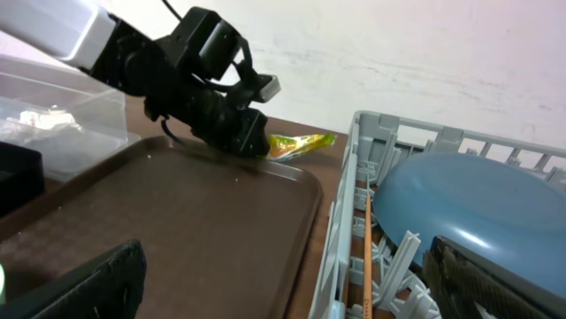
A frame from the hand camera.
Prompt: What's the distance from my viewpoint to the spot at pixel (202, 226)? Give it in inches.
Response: 13 inches

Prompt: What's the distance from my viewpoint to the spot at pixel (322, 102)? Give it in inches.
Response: 24 inches

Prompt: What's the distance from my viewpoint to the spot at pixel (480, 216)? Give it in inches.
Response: 9 inches

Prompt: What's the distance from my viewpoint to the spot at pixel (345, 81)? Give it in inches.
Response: 23 inches

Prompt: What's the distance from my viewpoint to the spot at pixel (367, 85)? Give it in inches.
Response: 22 inches

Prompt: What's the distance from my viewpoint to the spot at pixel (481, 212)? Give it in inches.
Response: 10 inches

